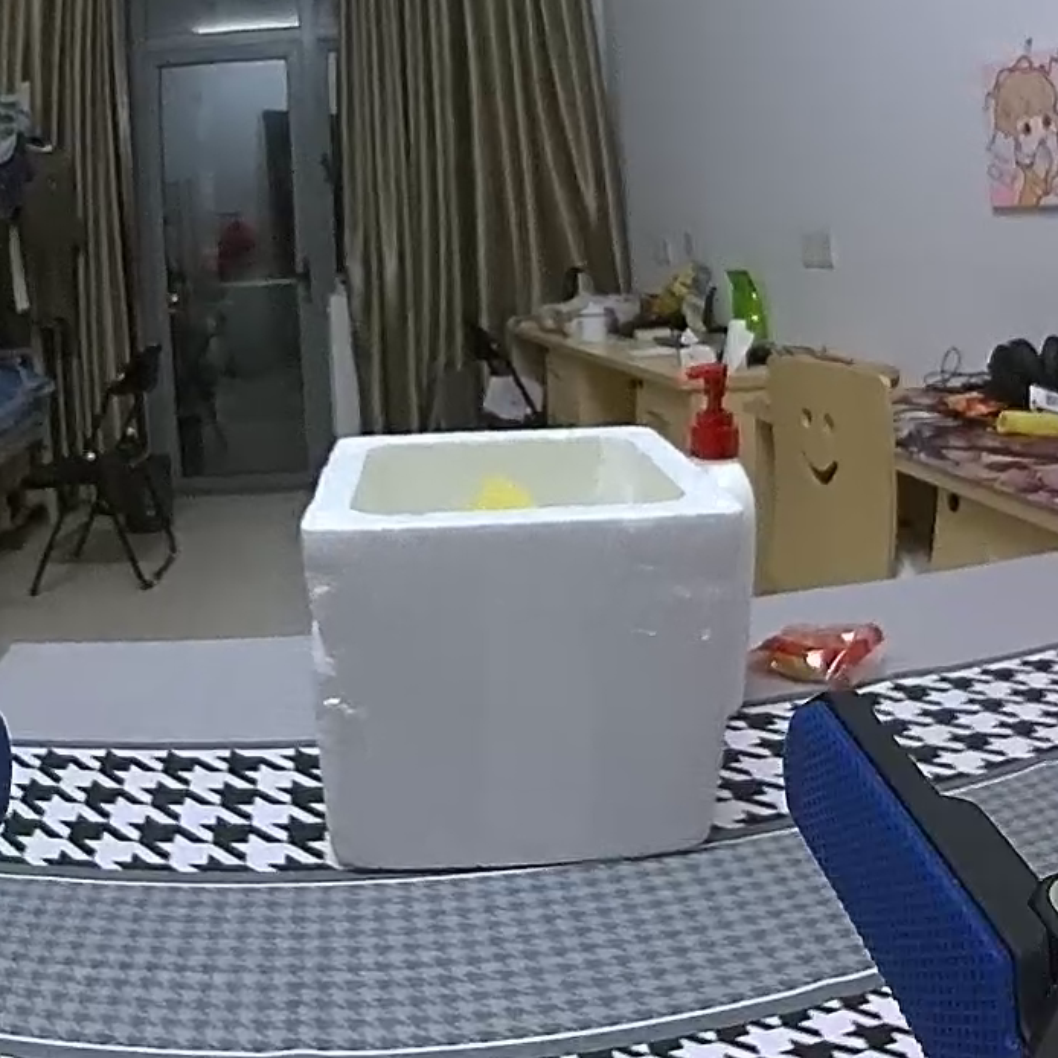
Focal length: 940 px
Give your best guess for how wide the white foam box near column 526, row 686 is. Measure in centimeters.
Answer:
My estimate is 17.3 cm.
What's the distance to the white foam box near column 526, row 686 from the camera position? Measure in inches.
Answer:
The camera is 14.0 in from the white foam box near column 526, row 686.
